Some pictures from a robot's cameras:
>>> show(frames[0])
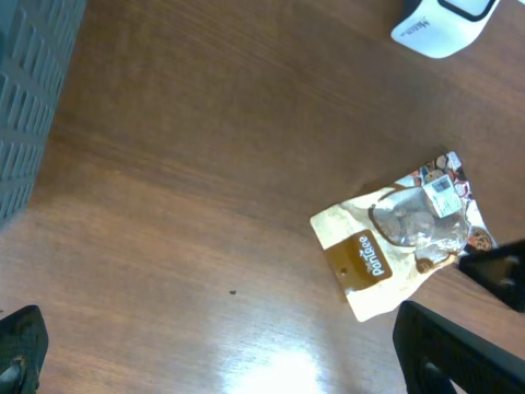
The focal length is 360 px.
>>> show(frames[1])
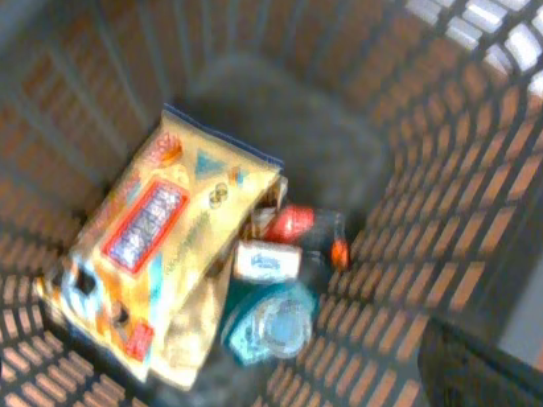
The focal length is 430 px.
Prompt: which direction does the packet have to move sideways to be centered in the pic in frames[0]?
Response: Left.

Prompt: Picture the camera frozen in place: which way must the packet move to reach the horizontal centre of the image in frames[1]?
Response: Right.

